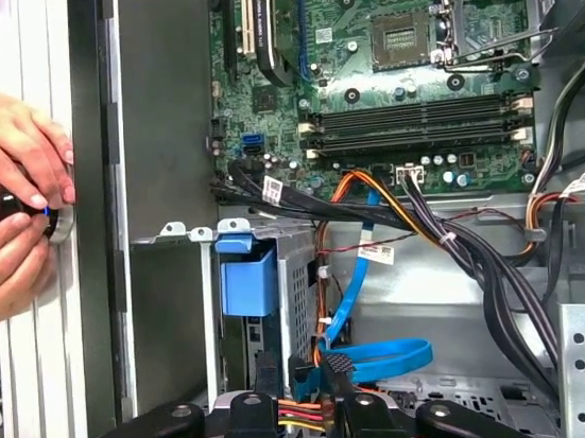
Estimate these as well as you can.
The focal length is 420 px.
How far is the surface at x=462, y=396 from me, looking through this camera?
=> 31.8 cm
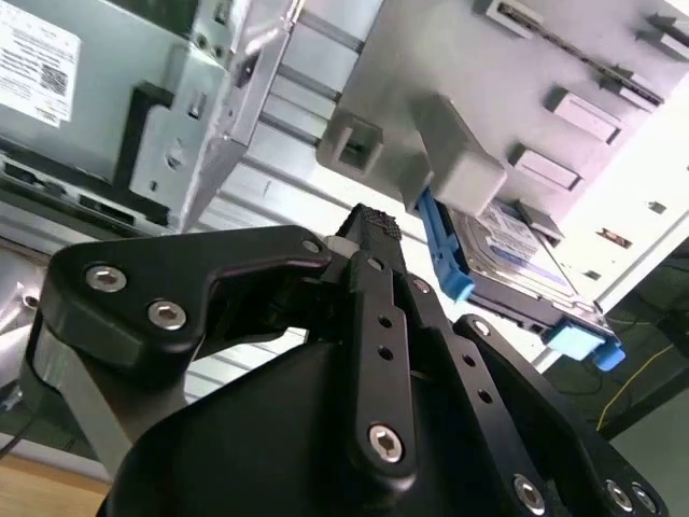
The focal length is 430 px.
How far is the surface at x=56, y=469 from me, looking through this camera?
=> 92.6 cm
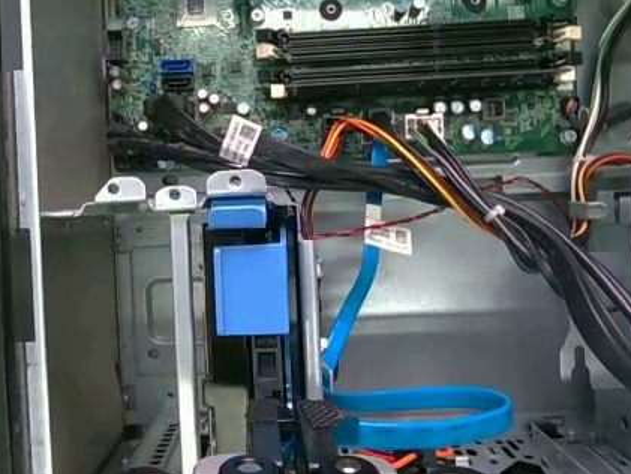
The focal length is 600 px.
How far is the surface at x=246, y=155 from me, looking through this camera?
=> 24.5 cm
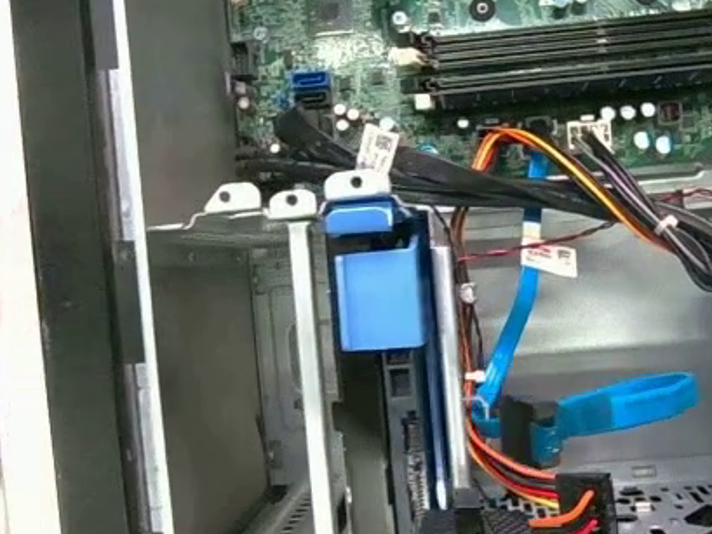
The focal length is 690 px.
How far is the white tag at x=547, y=261 from me, looking through this camera?
=> 27.0 cm
